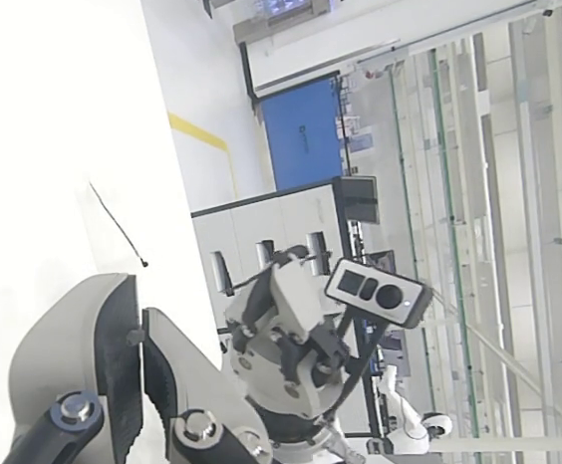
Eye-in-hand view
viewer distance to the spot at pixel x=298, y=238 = 117 cm
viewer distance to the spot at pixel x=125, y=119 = 52 cm
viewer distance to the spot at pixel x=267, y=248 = 118 cm
